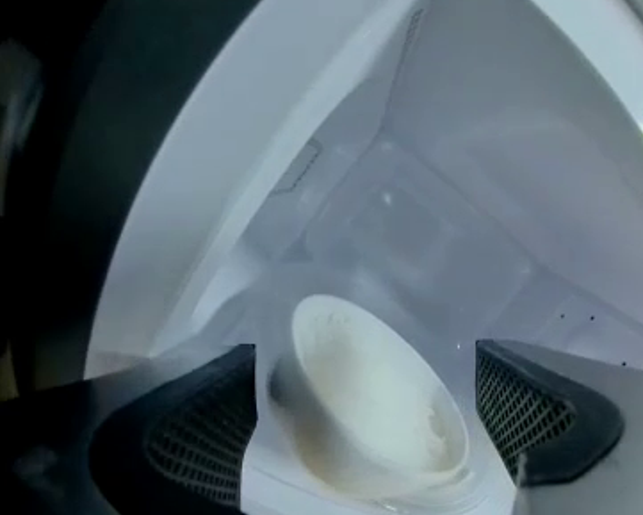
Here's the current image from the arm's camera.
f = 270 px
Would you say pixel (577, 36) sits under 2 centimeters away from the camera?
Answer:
Nope.
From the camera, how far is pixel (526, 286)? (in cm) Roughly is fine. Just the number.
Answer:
29
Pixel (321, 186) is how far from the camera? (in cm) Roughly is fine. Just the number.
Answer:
27
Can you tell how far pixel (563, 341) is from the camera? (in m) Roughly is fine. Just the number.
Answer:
0.20
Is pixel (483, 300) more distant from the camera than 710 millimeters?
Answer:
Nope.
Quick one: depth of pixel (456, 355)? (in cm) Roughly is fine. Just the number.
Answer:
32
